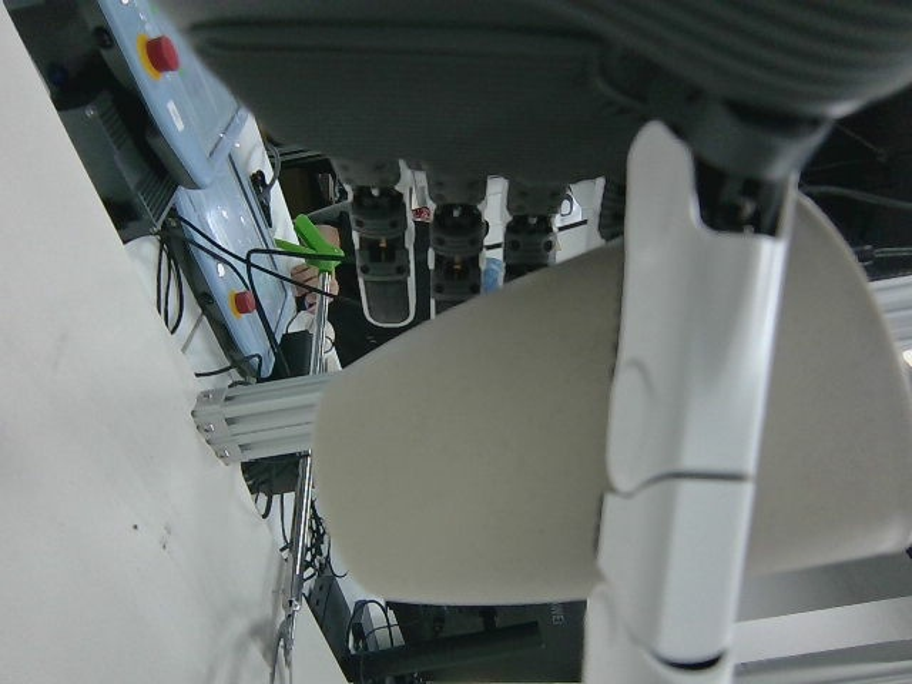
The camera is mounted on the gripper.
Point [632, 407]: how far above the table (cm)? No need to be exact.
29
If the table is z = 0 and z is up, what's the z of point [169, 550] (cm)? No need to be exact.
0
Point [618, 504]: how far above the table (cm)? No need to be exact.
29
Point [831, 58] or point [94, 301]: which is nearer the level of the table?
point [94, 301]
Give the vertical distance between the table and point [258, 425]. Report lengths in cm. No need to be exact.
5
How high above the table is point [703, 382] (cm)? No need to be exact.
30
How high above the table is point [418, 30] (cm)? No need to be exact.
27
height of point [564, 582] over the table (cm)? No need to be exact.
28
